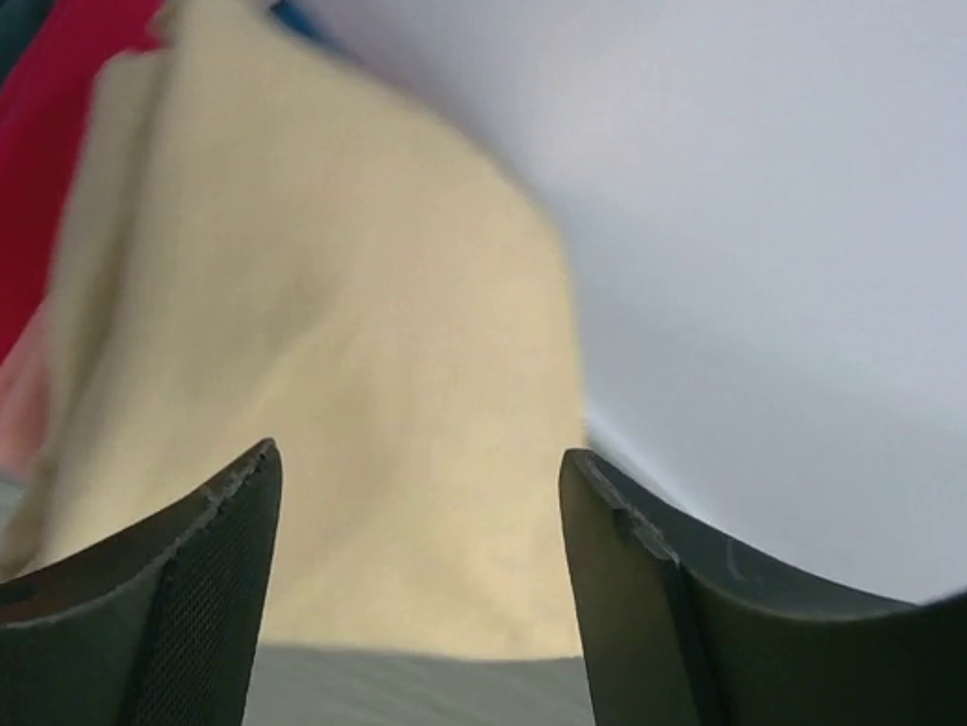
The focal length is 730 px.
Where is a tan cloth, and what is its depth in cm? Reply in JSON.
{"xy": [319, 275], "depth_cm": 24.9}
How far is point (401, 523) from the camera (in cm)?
27.5
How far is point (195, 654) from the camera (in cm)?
9.2
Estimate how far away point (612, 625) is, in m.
0.107
